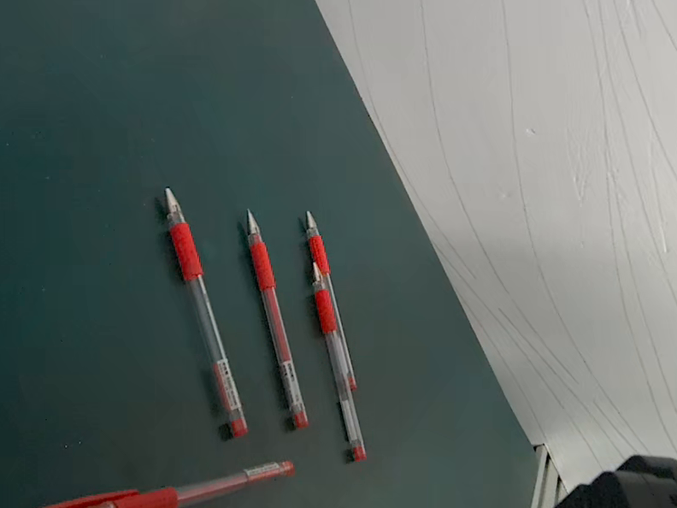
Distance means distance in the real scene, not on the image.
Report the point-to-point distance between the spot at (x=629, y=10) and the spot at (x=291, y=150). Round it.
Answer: 41 centimetres or so.
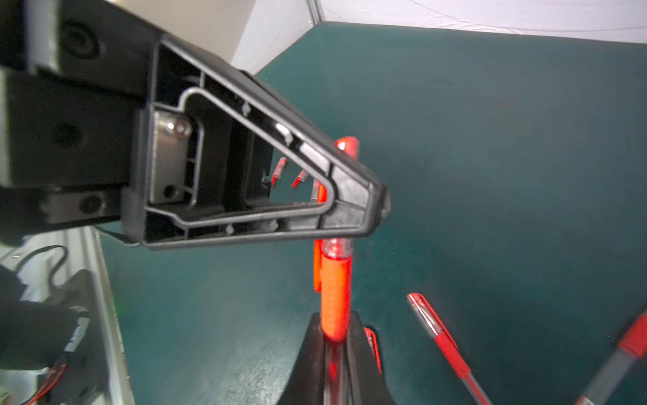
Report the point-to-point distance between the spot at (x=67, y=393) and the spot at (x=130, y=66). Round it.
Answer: 36 centimetres or so.
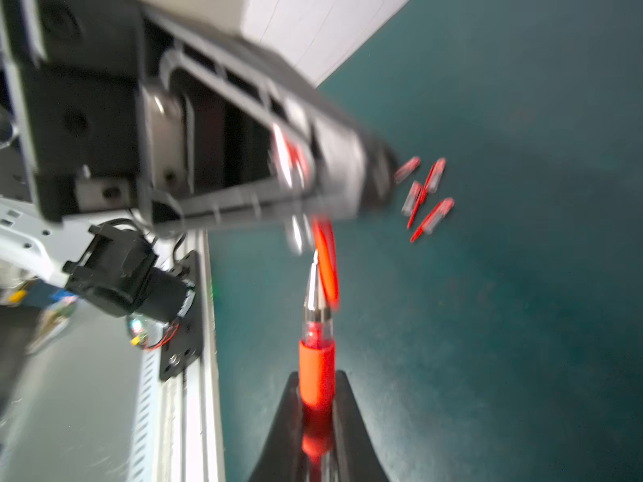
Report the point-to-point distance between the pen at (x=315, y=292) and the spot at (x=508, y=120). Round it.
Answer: 31 centimetres or so.
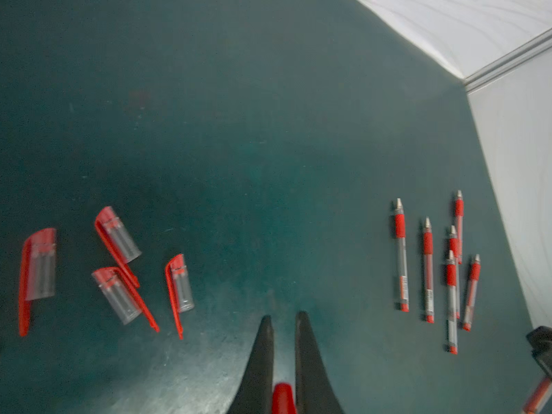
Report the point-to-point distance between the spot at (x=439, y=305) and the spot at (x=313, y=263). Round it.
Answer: 23 centimetres or so.
